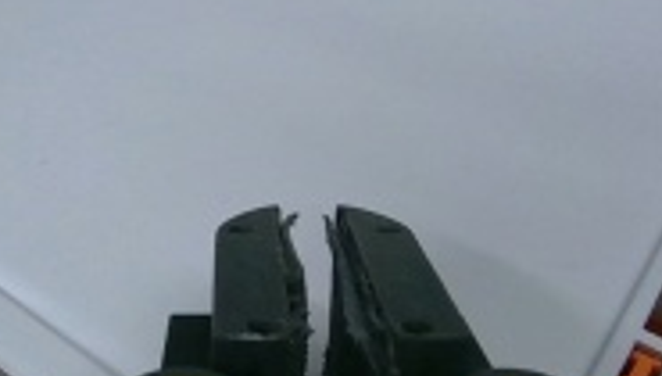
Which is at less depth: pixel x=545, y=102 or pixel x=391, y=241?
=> pixel x=391, y=241
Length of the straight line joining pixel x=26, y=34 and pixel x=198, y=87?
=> 0.047 m
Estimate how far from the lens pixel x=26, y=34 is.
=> 0.159 m
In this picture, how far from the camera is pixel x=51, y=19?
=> 0.162 m
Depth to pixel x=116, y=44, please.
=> 0.155 m
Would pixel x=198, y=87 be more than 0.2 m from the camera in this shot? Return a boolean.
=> false
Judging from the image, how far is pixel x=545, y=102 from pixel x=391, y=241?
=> 0.049 m
